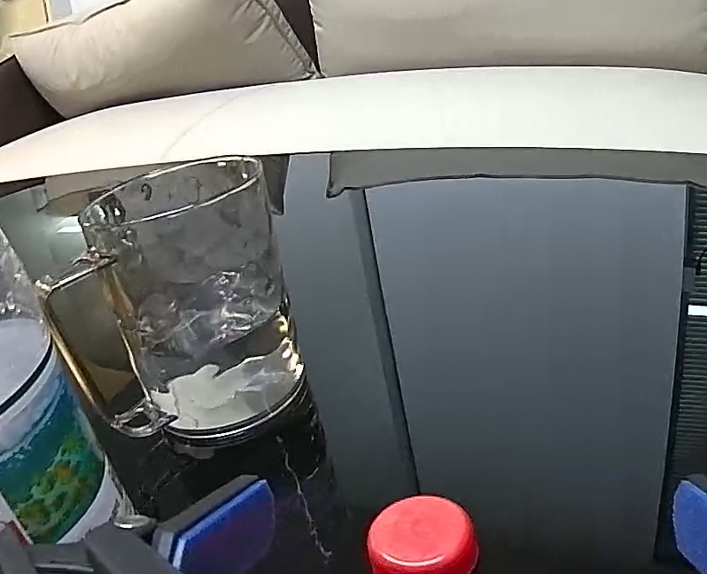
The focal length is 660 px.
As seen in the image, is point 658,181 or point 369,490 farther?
point 658,181

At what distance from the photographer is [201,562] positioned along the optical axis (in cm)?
10.2

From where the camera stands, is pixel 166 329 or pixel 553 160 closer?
pixel 166 329

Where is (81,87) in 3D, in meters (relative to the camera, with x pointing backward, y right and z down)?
(-1.698, -0.788, -0.563)

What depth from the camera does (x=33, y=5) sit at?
11.249 feet

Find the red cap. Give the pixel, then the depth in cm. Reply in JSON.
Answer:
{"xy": [423, 545], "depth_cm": 18.1}

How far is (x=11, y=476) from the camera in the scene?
0.14 m

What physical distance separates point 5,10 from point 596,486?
4.18 m

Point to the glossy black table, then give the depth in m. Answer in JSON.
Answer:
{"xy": [532, 318], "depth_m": 0.318}

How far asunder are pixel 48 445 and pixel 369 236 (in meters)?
0.33

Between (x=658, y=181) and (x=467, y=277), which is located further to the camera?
(x=658, y=181)

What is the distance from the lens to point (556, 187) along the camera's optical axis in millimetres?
493

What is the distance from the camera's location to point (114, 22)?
1.53 m

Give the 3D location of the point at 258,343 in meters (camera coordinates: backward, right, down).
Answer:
(-0.263, -0.039, 0.022)

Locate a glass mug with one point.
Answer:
(197, 309)

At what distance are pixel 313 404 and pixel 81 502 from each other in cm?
14.0

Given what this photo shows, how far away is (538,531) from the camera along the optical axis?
195mm

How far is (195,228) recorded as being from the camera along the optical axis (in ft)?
0.76

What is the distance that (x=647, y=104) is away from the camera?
2.723 ft

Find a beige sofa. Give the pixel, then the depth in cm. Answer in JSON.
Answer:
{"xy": [479, 115], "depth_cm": 85.4}

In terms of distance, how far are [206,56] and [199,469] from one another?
4.584 ft
